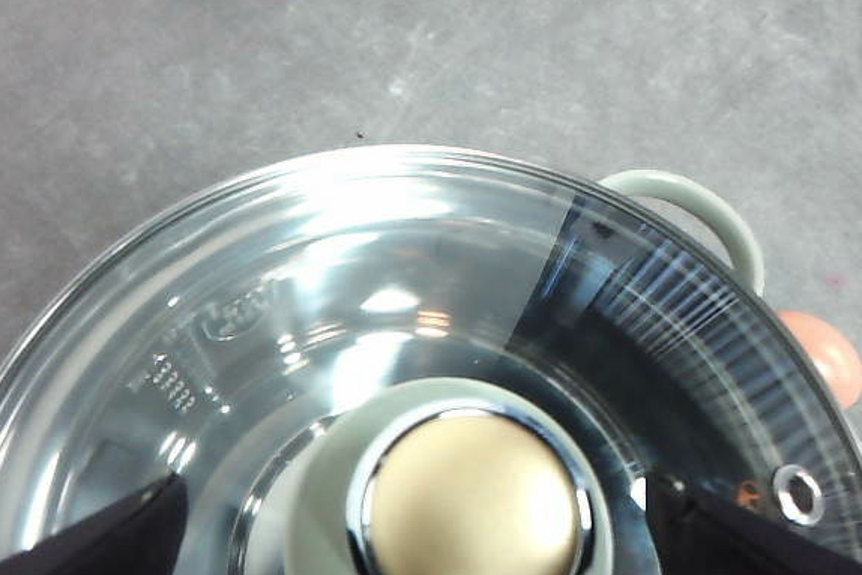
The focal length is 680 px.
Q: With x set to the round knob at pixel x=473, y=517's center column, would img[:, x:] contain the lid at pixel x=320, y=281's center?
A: No.
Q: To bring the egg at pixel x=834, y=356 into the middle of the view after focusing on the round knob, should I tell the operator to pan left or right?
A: Right.
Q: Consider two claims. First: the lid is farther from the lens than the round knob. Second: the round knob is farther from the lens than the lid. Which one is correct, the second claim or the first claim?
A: The first claim.
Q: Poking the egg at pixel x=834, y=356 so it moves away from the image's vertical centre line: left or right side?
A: Left.
